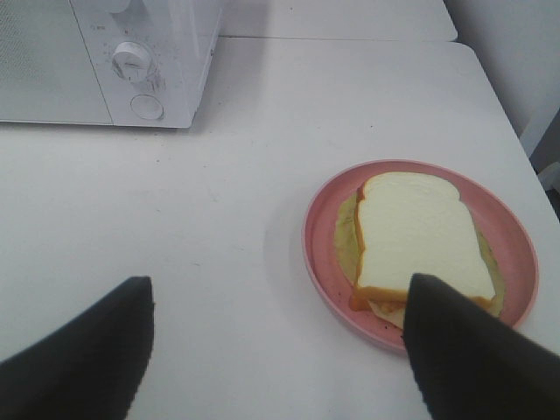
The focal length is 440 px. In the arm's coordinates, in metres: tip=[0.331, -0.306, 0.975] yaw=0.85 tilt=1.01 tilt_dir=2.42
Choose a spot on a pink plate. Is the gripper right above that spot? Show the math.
Pink plate: at (318, 241)
Where the gripper would land: below the image
Offset right in the image ≈ 0.046 m
Offset up in the image ≈ 0.168 m
Image right, in the arm's axes = (cos(yaw), sin(yaw)) = (cos(0.85), sin(0.85)) = (0.660, 0.751)
Image up, in the arm's axes = (-sin(yaw), cos(yaw)) = (-0.751, 0.660)
Move = offset right · image right + offset up · image up = 0.046 · (0.660, 0.751) + 0.168 · (-0.751, 0.660) = (-0.096, 0.145) m
New position = tip + move = (0.331, -0.306) + (-0.096, 0.145) = (0.235, -0.161) m
Distance to move = √((-0.096)² + 0.145²) = 0.174 m
Lined up (within 0.02 m)? 0.174 ≥ 0.02, so no
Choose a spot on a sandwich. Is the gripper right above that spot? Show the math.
Sandwich: at (420, 232)
Where the gripper would land: below the image
Offset right in the image ≈ 0.128 m
Offset up in the image ≈ 0.153 m
Image right, in the arm's axes = (cos(yaw), sin(yaw)) = (cos(0.85), sin(0.85)) = (0.660, 0.751)
Image up, in the arm's axes = (-sin(yaw), cos(yaw)) = (-0.751, 0.660)
Move = offset right · image right + offset up · image up = 0.128 · (0.660, 0.751) + 0.153 · (-0.751, 0.660) = (-0.030, 0.197) m
New position = tip + move = (0.331, -0.306) + (-0.030, 0.197) = (0.301, -0.109) m
Distance to move = √((-0.030)² + 0.197²) = 0.199 m
Lined up (within 0.02 m)? 0.199 ≥ 0.02, so no
